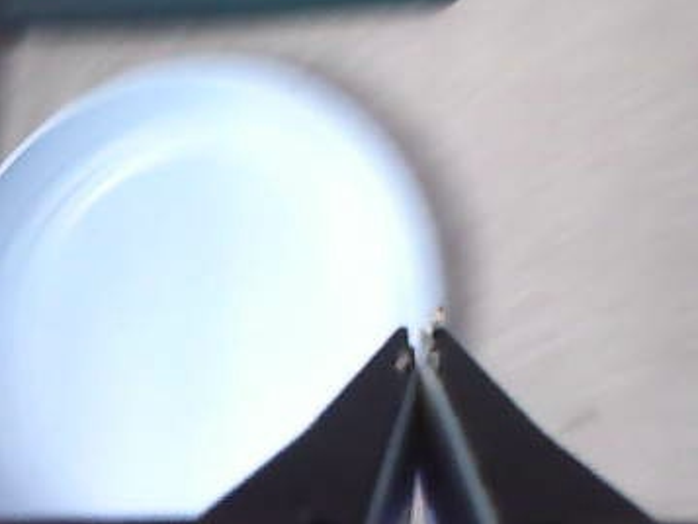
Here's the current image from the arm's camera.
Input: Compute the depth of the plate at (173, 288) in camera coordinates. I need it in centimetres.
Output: 35.7 centimetres
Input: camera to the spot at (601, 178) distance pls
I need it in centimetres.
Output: 30.5 centimetres
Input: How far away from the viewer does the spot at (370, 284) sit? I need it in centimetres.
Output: 32.7 centimetres
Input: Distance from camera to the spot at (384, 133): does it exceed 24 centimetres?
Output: yes
